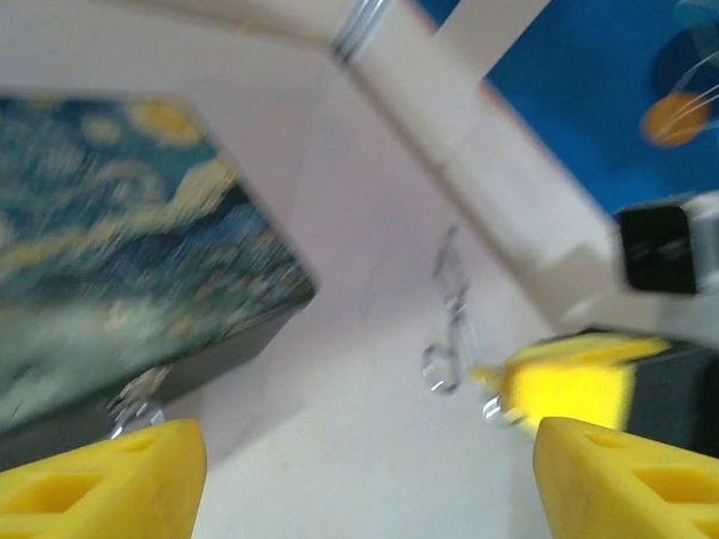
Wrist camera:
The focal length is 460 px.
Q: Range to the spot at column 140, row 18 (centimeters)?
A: 52.1 centimeters.
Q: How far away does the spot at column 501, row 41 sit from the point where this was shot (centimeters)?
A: 67.0 centimeters.
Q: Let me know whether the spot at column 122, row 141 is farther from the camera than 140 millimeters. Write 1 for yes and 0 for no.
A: 1
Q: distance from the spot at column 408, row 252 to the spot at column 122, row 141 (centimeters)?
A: 33.5 centimeters.
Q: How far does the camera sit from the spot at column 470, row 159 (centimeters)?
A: 73.3 centimeters.
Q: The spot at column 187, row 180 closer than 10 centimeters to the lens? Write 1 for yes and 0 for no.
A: 0
